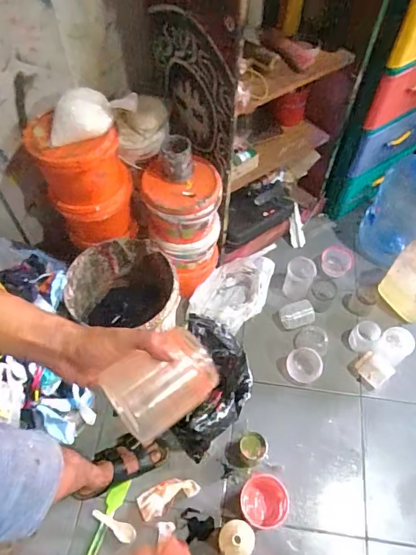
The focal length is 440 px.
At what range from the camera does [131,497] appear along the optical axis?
1.25 metres

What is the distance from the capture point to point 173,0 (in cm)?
101.4

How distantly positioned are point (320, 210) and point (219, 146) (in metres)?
0.73

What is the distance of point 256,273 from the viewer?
152.3cm

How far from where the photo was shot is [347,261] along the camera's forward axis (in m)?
1.65

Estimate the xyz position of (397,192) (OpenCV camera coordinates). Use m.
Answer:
(0.667, -0.300, 1.535)

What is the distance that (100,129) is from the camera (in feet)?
3.39

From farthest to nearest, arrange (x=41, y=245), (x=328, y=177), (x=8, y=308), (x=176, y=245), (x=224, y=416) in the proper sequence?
(x=328, y=177), (x=41, y=245), (x=176, y=245), (x=224, y=416), (x=8, y=308)

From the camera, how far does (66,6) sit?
1032mm

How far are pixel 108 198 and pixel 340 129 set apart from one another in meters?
0.86

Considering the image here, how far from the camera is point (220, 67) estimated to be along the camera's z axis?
103.1cm

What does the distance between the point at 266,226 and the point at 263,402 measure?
2.051 feet

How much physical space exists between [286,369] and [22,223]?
98.8 centimetres

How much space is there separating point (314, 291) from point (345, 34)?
0.80 metres

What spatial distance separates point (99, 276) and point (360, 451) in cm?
94.5

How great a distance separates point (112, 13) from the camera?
111.5 centimetres

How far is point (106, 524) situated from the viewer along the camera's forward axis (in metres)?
1.21

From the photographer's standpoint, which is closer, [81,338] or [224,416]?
[81,338]

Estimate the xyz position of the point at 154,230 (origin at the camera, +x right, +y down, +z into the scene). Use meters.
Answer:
(-0.156, -0.137, 1.291)

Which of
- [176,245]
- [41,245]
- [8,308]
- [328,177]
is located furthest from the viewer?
[328,177]

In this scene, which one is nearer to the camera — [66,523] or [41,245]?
[66,523]

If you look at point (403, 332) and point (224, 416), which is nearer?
point (224, 416)

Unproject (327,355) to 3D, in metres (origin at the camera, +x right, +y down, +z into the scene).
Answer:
(0.402, 0.262, 1.469)
